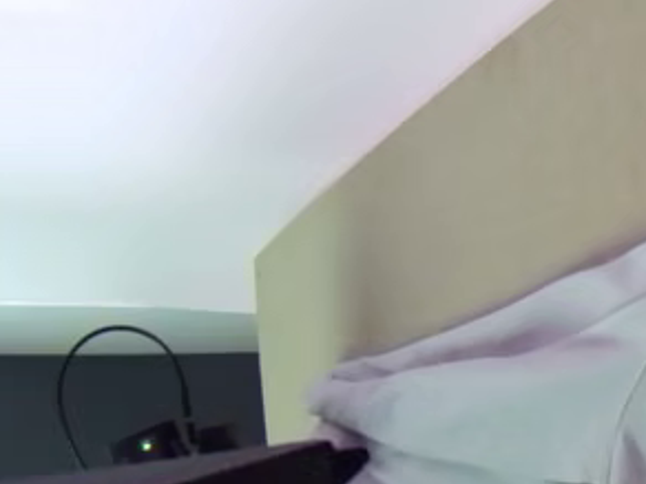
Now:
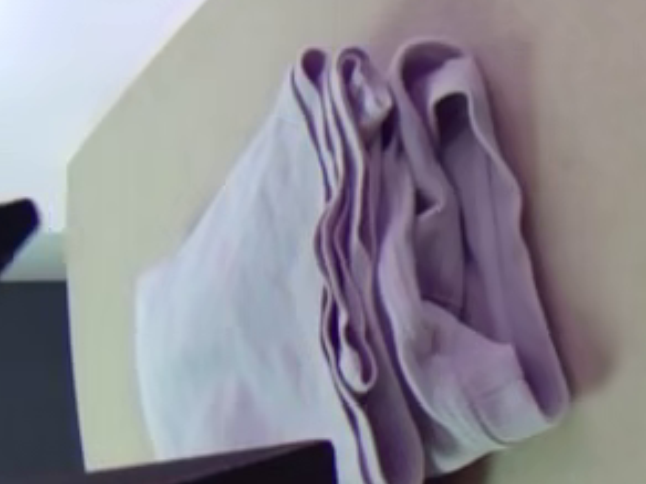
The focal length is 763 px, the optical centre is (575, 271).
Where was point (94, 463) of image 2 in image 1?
out of view
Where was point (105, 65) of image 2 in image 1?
[295, 177]
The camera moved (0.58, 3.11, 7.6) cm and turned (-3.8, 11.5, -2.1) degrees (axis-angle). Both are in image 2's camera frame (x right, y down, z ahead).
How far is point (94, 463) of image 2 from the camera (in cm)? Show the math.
In image 1: out of view, so can't triangulate
Estimated depth ≈ 68.5 cm
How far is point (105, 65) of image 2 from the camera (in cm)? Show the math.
In image 1: (295, 177)
Lens distortion: too large to triangulate
Estimated depth ≈ 55.5 cm
